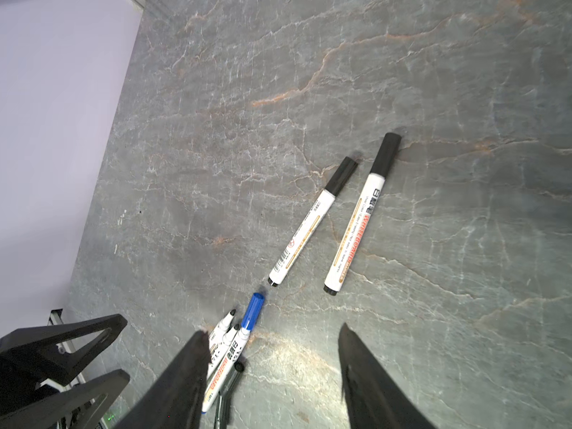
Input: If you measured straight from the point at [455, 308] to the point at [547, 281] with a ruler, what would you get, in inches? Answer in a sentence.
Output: The direct distance between the point at [455, 308] and the point at [547, 281] works out to 2.1 in.
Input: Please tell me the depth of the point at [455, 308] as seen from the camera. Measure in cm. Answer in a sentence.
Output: The point at [455, 308] sits 17.8 cm from the camera.
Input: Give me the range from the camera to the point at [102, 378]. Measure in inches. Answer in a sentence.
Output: The point at [102, 378] sits 6.7 in from the camera.
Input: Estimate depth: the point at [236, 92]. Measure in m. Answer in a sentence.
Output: Seen from the camera, the point at [236, 92] lies at a depth of 0.316 m.
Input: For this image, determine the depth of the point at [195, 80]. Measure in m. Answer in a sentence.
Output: The point at [195, 80] has a depth from the camera of 0.368 m.
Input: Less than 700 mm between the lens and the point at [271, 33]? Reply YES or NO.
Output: YES.
